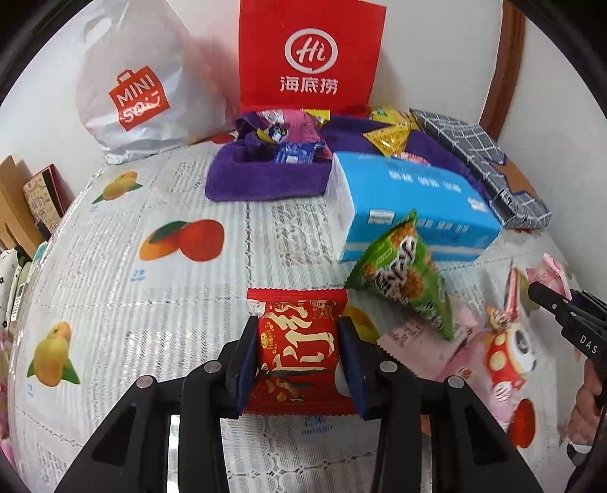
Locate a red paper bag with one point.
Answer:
(307, 57)

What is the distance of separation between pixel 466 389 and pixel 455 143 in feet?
1.328

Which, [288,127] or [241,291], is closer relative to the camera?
[241,291]

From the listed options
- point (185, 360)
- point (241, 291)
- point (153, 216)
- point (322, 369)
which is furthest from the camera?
point (153, 216)

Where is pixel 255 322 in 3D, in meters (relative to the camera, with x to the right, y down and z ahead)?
(-0.020, 0.028, 0.106)

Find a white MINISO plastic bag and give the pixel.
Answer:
[140,79]

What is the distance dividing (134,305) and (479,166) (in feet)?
1.532

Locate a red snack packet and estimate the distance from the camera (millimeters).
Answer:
(297, 349), 92 millimeters

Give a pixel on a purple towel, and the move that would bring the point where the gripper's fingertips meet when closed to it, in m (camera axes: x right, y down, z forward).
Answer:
(265, 178), offset (-0.031, -0.115, 0.077)

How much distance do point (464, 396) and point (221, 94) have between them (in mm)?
450

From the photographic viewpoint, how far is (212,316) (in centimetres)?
14.6

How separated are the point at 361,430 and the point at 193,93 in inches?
16.55

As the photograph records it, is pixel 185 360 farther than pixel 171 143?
No

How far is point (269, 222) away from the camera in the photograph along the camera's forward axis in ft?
0.675

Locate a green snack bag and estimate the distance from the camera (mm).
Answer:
(402, 273), 130 mm

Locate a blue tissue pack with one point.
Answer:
(409, 208)

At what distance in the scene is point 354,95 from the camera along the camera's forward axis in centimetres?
31.2

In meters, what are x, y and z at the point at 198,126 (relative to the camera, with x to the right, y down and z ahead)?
(-0.159, -0.220, 0.300)

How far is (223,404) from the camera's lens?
6.2 cm

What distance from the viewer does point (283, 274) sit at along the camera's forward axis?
6.74 inches

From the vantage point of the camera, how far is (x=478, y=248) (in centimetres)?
17.3

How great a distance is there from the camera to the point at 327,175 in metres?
0.214

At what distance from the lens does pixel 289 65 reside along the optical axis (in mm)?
267
